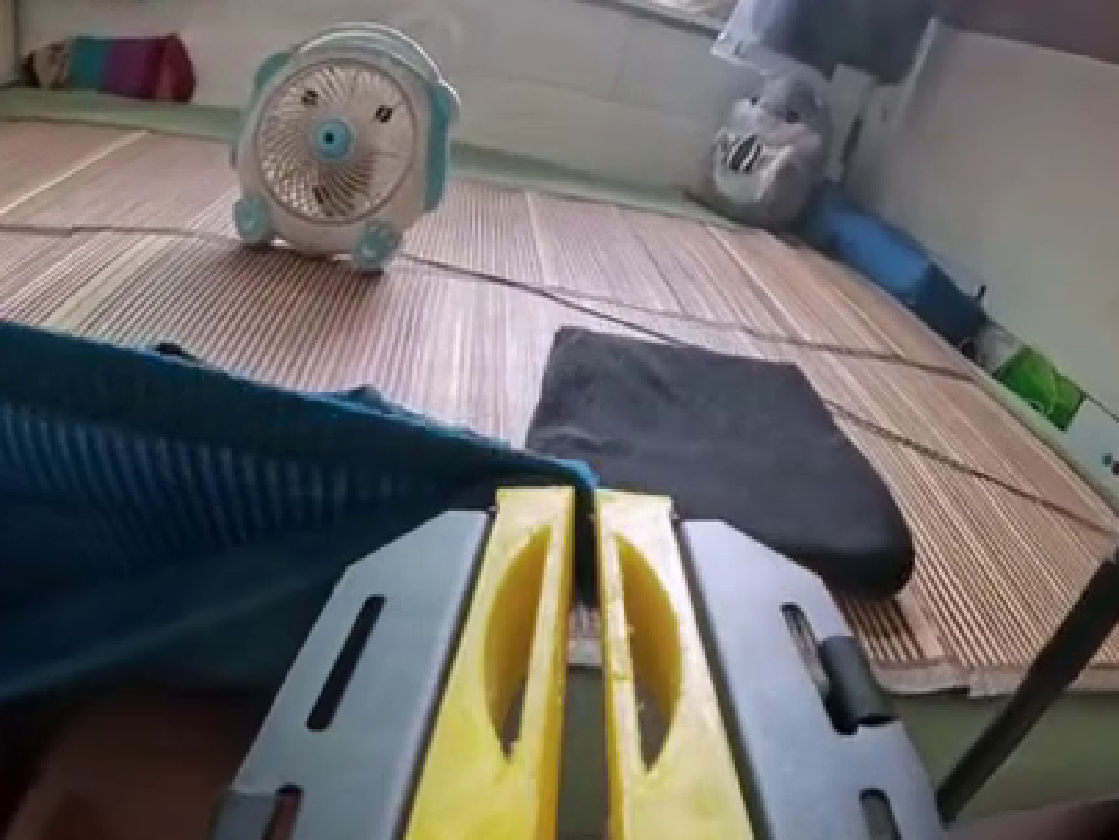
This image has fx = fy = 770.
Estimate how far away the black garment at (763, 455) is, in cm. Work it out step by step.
Physical span ≈ 37.9 cm
Opposite edges: (550, 359), (903, 518)
Span in pixels = √((903 − 550)² + (518 − 359)²) = 387 px
Depth = focal length × physical span ÷ span in pixels = 770 × 37.9 ÷ 387 = 75.4 cm
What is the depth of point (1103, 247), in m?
1.266
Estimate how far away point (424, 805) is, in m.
0.072
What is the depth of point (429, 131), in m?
0.943
